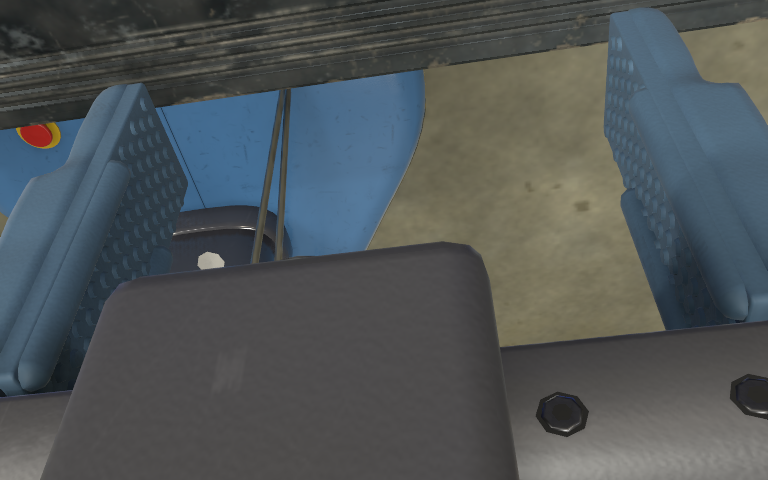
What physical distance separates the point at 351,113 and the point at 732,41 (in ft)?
1.968

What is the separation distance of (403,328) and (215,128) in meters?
0.786

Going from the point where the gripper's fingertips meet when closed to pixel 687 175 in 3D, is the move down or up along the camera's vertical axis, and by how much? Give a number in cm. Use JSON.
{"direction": "down", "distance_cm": 2.0}

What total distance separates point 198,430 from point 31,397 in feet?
0.142

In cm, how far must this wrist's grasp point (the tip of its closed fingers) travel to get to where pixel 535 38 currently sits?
23.8

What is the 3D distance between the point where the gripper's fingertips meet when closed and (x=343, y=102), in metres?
0.637

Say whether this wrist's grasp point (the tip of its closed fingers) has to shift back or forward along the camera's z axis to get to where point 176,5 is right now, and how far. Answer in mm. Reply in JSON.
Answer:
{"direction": "forward", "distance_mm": 200}

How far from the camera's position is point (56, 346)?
0.103m

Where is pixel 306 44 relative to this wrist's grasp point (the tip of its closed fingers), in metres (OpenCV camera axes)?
(-0.039, -0.071, 0.216)

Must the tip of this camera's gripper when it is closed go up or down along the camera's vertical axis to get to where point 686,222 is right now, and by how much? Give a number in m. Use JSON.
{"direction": "down", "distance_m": 0.027}

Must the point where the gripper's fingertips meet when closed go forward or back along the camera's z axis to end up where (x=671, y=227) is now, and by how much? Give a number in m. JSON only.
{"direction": "back", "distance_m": 0.040}

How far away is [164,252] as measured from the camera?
146mm

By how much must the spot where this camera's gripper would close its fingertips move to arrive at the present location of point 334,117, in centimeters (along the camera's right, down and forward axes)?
(-5.3, -10.5, 63.8)

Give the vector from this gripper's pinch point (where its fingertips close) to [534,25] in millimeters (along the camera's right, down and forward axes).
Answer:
(77, -79, 209)

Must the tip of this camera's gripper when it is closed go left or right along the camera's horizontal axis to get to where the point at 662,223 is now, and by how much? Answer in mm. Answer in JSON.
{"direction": "right", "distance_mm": 48}

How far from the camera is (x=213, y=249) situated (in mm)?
838

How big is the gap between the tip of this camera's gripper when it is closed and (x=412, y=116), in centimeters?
65.1

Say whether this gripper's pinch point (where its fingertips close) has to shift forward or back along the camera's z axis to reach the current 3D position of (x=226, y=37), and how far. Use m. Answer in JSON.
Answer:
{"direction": "forward", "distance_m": 0.212}

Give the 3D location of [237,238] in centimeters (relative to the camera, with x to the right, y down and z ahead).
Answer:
(-17.2, -0.2, 84.9)

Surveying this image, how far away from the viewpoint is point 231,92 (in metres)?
0.390
